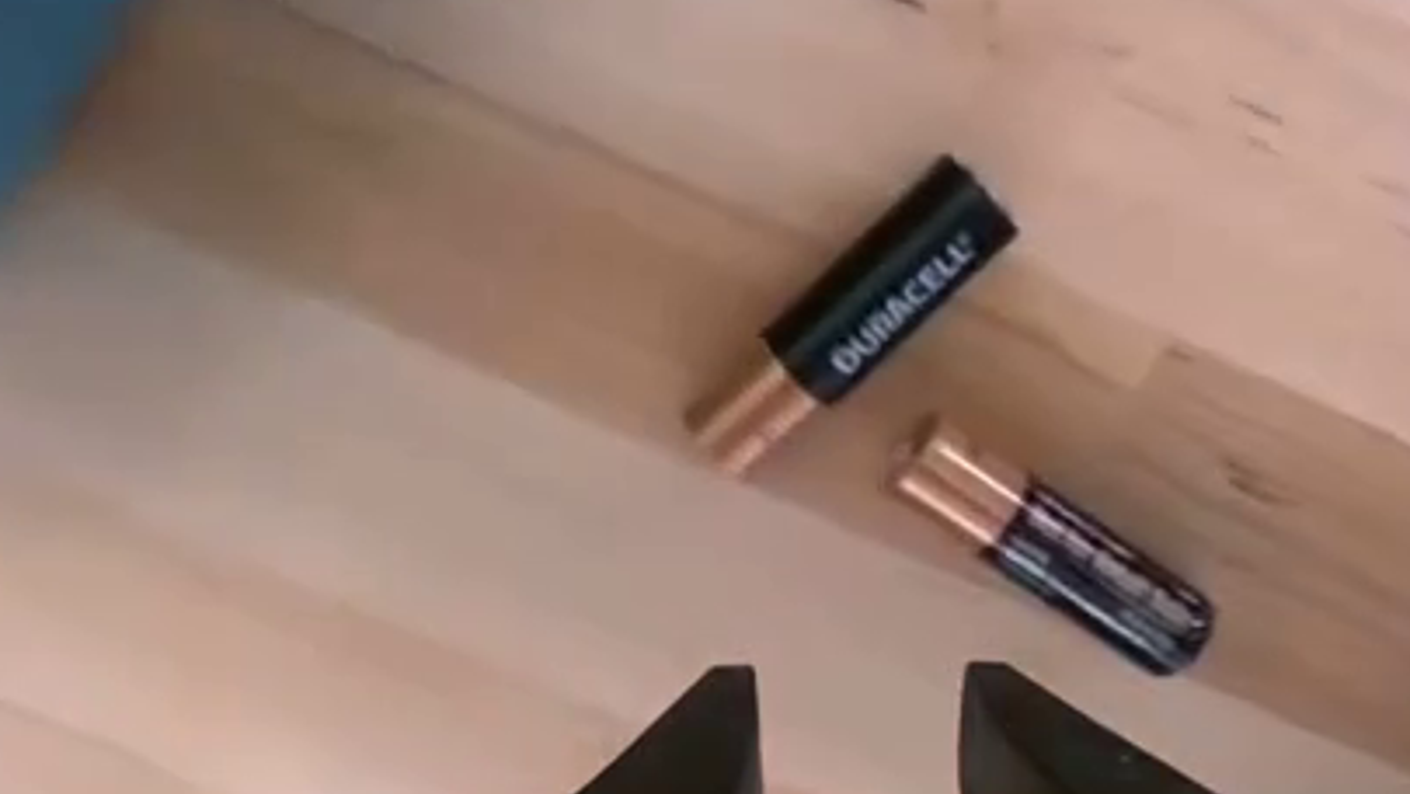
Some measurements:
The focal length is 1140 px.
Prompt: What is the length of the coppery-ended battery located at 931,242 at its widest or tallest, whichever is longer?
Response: Along its longest axis, the coppery-ended battery located at 931,242 measures 4.8 cm.

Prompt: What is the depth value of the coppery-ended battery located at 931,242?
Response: The distance from the camera to the coppery-ended battery located at 931,242 is 13.7 cm.

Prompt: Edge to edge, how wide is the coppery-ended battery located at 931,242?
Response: The breadth of the coppery-ended battery located at 931,242 is about 1.3 cm.

